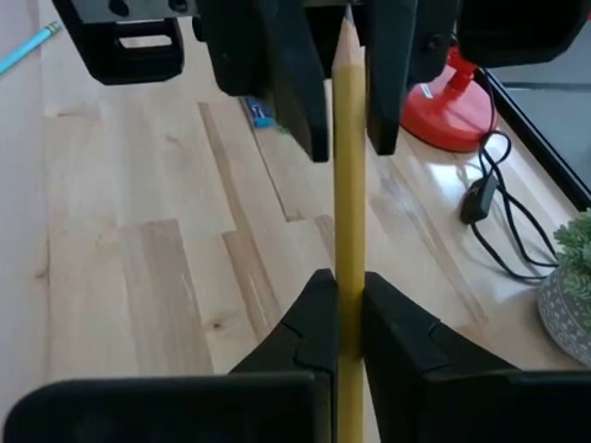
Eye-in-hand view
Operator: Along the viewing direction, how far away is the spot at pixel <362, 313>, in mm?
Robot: approx. 92 mm
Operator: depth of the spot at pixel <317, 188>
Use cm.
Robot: approx. 38 cm
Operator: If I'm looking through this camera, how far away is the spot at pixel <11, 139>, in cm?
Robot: approx. 33 cm
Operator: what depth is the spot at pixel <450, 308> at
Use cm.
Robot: approx. 33 cm
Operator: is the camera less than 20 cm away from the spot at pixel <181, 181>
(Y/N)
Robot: N
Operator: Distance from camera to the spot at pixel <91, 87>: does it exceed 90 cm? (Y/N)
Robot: N
